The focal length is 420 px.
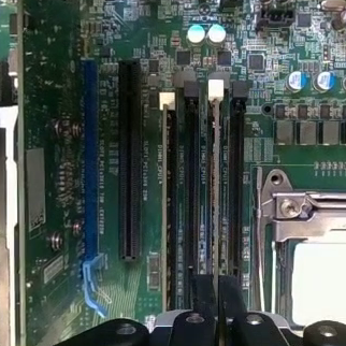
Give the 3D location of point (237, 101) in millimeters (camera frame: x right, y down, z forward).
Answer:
(29, -32, 185)

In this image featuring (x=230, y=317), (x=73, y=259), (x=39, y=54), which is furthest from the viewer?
(x=73, y=259)

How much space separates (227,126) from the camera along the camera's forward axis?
19.1cm

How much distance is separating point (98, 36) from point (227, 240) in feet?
0.366

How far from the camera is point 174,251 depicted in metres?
0.195

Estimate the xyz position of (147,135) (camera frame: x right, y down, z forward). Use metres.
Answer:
(-0.012, -0.017, 0.197)

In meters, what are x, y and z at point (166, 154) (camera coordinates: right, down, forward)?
(-0.002, -0.008, 0.175)

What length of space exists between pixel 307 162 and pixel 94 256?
0.353 ft

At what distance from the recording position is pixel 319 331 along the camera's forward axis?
4.03 inches

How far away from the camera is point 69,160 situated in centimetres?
16.9

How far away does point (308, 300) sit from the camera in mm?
192

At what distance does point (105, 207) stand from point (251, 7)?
11.4cm

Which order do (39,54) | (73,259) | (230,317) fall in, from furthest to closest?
(73,259), (39,54), (230,317)

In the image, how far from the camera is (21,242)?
0.130 meters

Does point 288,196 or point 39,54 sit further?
point 288,196

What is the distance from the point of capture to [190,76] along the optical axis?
193 mm

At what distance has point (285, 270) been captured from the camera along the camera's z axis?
0.193m

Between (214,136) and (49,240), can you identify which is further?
(214,136)

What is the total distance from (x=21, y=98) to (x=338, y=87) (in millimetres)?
137

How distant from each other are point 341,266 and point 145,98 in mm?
117

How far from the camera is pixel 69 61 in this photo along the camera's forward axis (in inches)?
6.56
